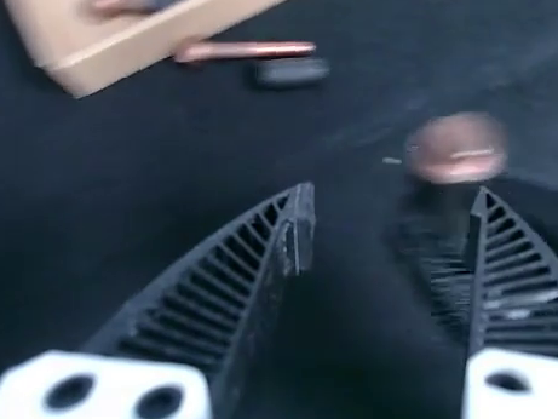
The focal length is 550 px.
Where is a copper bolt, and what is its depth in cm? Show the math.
Position in the image: (196, 51)
Opposite edges: (175, 53), (314, 43)
Span in the image = sqrt((314 - 175)^2 + (53 - 43)^2) = 139 px
Physical span ≈ 8.1 cm
Depth = focal length * physical span / span in the image = 550 * 8.1 / 139 = 32.1 cm
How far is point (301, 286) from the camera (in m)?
0.294
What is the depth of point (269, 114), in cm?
32.0
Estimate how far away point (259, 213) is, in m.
0.114
